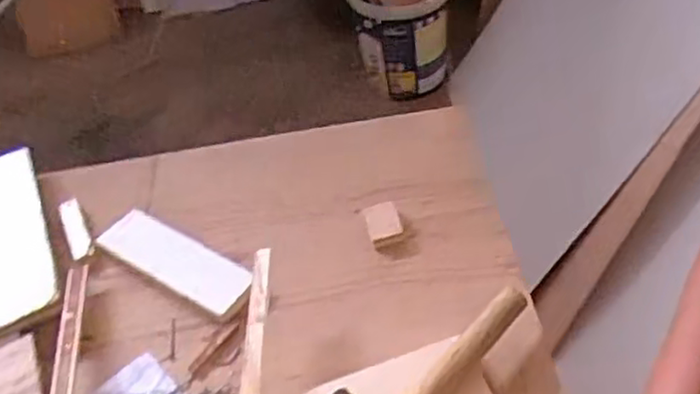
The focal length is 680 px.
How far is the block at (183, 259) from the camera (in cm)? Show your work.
Edges: (112, 225), (244, 303)
Real size ≈ 17.2 cm
Apparent size = √((244 - 112)² + (303 - 225)²) = 153 px
Distance = focal length × real size / apparent size = 680 × 17.2 / 153 = 76.4 cm
